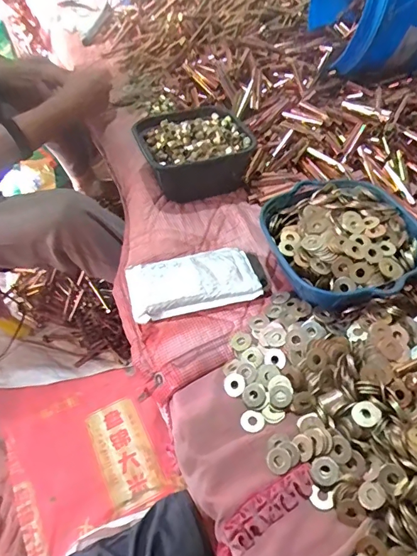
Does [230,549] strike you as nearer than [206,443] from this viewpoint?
Yes

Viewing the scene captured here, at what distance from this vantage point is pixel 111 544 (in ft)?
1.708

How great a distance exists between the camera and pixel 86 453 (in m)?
0.902

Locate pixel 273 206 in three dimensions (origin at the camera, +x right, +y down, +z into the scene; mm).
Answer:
(87, -97, 583)

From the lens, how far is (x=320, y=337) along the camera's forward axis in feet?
1.594

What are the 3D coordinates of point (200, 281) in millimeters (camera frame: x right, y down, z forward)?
(-10, 4, 556)

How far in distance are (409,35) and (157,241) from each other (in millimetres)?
556

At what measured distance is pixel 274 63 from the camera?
2.889ft

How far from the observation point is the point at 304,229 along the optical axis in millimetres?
545

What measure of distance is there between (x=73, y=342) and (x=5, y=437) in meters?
0.257

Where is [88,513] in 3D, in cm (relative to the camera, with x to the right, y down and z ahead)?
(-22.8, 45.0, 82.8)

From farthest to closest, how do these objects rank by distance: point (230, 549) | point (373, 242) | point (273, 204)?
point (273, 204) → point (373, 242) → point (230, 549)

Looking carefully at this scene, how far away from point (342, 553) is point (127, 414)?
2.135 ft

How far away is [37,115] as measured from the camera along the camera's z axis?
76.0 centimetres

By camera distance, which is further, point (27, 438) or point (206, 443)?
point (27, 438)

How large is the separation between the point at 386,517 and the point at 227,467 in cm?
15.1

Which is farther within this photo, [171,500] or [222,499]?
[171,500]

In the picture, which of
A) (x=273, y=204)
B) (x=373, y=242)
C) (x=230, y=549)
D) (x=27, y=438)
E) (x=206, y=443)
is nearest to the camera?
(x=230, y=549)

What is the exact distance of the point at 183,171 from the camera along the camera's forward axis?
0.640 m

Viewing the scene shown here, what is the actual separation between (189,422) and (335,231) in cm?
28.1

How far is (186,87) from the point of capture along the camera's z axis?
0.867 metres

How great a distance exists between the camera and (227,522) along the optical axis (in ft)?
1.324

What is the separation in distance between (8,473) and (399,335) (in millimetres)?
811
